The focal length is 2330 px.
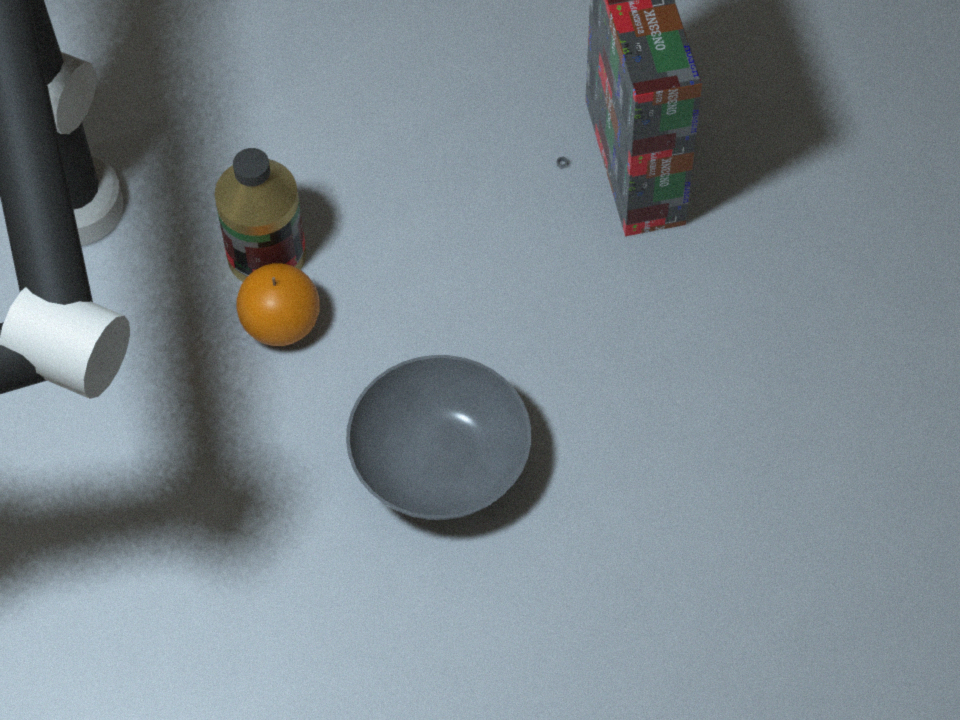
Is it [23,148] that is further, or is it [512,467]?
[512,467]

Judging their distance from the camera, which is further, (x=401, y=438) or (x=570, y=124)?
(x=570, y=124)

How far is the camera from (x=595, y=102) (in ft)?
6.788

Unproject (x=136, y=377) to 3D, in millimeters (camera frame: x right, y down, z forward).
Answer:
(-293, 15, 1985)

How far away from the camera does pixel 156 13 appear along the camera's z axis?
2180mm

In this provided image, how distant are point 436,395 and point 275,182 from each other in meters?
0.223

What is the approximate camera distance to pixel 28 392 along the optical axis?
6.494ft

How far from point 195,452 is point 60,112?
11.92 inches

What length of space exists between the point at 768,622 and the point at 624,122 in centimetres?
43.0

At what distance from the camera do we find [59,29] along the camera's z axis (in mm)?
2172

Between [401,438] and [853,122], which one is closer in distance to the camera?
[401,438]

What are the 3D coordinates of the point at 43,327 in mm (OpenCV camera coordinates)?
(-300, -22, 1597)

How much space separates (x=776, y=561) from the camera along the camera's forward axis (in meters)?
1.892

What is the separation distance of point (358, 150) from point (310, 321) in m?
0.208

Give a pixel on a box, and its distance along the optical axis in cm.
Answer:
[643, 108], 188.6 cm

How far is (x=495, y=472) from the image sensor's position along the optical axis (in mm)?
1924

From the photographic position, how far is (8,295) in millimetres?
2028

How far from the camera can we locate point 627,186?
1.988m

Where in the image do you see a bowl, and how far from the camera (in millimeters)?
(438, 437), 1948 millimeters
